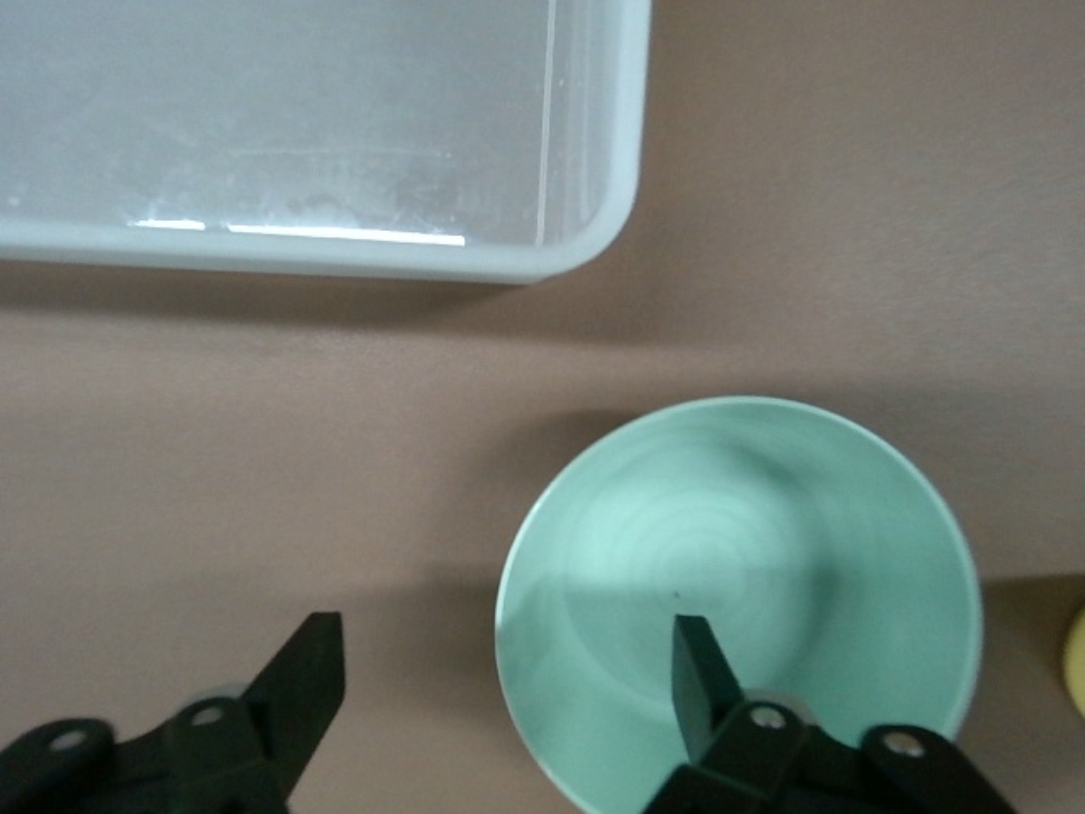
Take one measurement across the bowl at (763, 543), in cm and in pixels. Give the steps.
True size ≈ 12.0 cm
Opposite edges: (495, 647), (966, 537)
Size in pixels = √((966 - 495)² + (647 - 537)²) = 484 px
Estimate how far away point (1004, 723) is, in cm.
20.7
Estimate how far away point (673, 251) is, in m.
0.19
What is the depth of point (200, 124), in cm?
19.2
